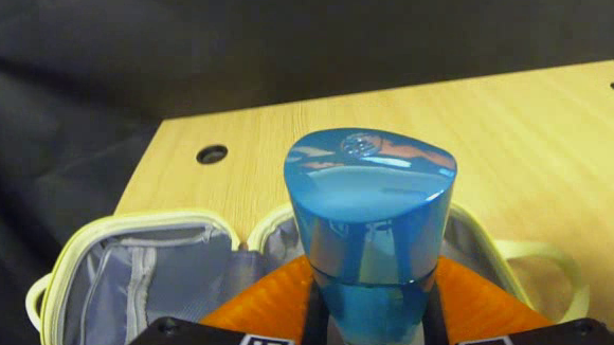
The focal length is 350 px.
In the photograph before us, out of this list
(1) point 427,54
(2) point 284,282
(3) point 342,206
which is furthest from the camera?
(1) point 427,54

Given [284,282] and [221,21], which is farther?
[221,21]

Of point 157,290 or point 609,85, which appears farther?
point 609,85

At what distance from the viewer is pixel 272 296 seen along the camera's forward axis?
0.115m

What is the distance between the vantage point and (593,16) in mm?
459

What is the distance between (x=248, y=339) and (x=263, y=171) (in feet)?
1.405

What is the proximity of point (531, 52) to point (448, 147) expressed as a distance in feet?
1.158

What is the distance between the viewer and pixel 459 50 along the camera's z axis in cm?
54.2

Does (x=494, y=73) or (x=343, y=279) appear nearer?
(x=343, y=279)

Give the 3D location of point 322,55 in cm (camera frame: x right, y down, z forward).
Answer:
(2.2, -22.4, 54.4)

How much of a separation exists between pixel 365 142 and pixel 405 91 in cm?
56.8

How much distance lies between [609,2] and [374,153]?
0.790 m

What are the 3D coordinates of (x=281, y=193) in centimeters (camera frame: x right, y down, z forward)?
(-3.6, 3.3, 46.6)

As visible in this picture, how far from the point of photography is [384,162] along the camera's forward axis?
87mm

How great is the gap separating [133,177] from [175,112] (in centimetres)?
17.4

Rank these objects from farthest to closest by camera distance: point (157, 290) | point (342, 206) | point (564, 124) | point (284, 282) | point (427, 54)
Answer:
point (427, 54), point (564, 124), point (157, 290), point (284, 282), point (342, 206)

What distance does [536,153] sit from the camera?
16.44 inches

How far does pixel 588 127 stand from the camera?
42.6 centimetres

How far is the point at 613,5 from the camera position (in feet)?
1.349

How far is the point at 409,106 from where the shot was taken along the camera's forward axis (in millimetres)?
570

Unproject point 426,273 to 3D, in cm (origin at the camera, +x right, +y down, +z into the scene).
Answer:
(3.5, 3.8, 9.9)

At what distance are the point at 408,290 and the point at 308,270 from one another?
4.6 cm

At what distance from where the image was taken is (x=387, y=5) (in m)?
0.472
